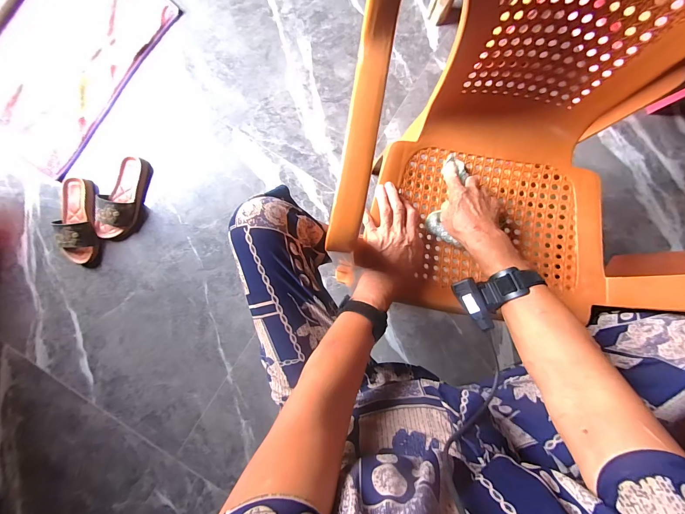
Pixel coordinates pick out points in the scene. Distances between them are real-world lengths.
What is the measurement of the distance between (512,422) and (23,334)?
117.2cm

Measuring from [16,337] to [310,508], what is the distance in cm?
103.9

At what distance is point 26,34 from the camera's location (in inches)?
33.66

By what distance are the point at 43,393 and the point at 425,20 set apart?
1.442 m

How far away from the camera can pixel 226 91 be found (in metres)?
0.823

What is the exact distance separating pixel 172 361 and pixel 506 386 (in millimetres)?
771

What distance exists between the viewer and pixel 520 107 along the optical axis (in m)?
0.464

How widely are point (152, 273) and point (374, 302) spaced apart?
0.676 meters

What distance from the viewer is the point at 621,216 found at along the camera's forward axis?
0.824m

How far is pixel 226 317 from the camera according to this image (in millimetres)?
785

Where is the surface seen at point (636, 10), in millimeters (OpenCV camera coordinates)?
(313, -262, 323)

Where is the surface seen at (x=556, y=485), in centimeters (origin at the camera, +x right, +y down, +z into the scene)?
(18.6, 19.8, 26.4)

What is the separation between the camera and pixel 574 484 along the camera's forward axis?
10.16 inches

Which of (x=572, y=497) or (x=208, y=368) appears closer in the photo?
(x=572, y=497)

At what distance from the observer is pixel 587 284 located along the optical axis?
0.470 m

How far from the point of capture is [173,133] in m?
0.810

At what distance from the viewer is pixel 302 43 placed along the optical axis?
2.726 feet

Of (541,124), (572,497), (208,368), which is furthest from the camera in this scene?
(208,368)

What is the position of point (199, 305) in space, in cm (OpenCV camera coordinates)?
(-37.5, 12.7, 79.6)

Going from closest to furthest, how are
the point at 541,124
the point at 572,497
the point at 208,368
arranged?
the point at 572,497 < the point at 541,124 < the point at 208,368

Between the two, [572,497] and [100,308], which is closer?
[572,497]

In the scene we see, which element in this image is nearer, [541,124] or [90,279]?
[541,124]

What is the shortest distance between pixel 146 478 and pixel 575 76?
4.042 ft
